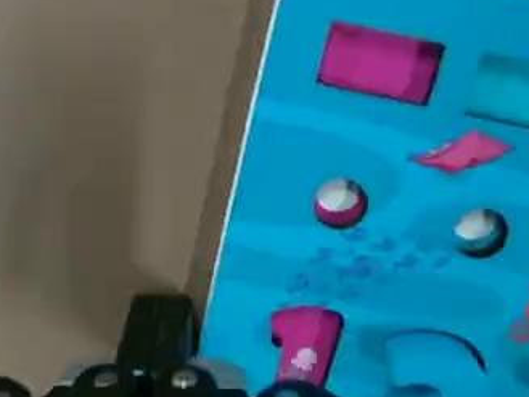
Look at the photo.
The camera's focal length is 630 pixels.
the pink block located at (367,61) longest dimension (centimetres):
2.5
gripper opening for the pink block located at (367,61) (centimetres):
1.4
